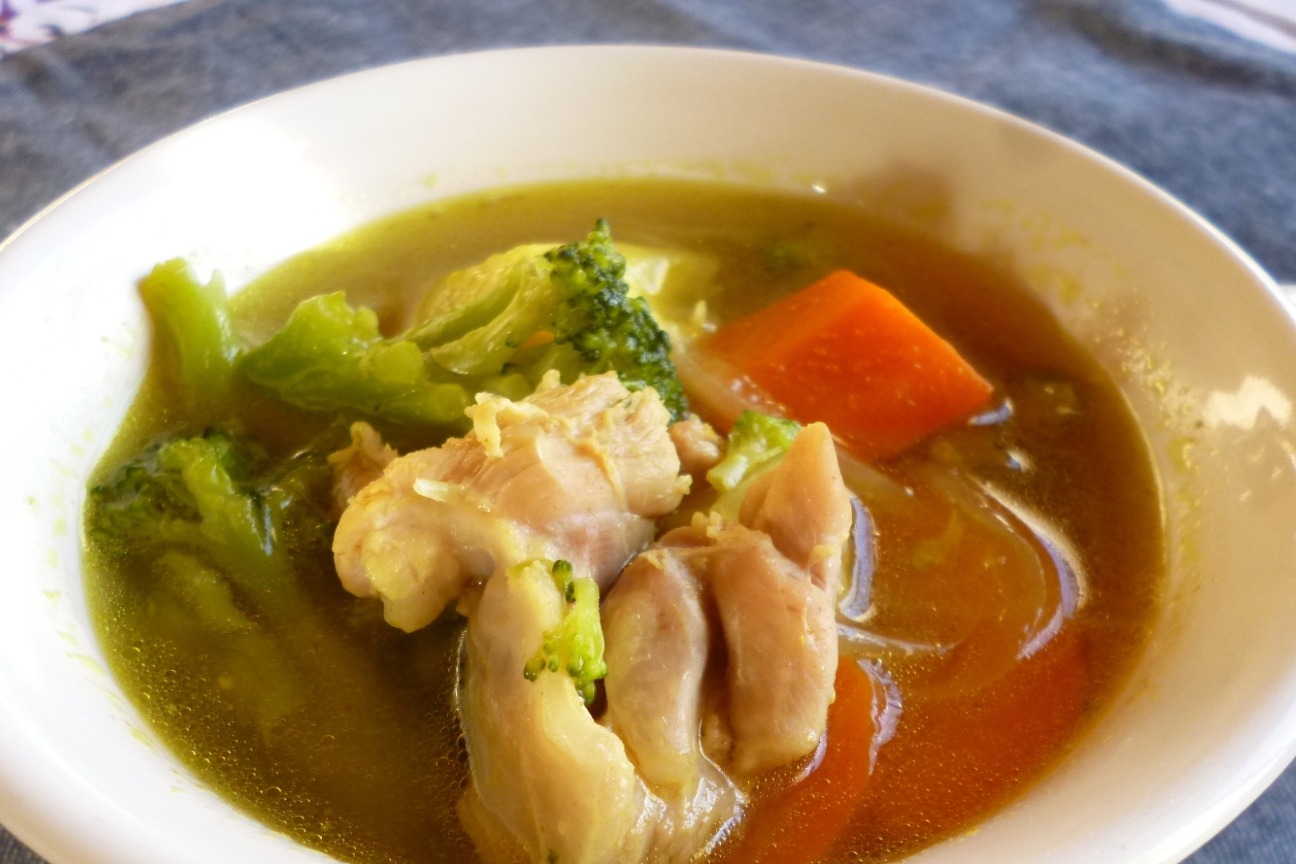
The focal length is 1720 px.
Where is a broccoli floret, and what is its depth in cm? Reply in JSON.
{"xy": [477, 338], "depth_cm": 20.0}
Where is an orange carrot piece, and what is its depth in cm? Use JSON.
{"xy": [854, 362], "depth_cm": 20.9}
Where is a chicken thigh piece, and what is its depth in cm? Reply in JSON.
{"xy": [738, 616], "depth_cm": 16.7}
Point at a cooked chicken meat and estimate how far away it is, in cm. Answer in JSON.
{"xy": [659, 626], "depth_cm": 16.4}
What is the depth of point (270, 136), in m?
0.212
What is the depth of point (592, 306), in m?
0.195
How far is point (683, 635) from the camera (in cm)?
16.4
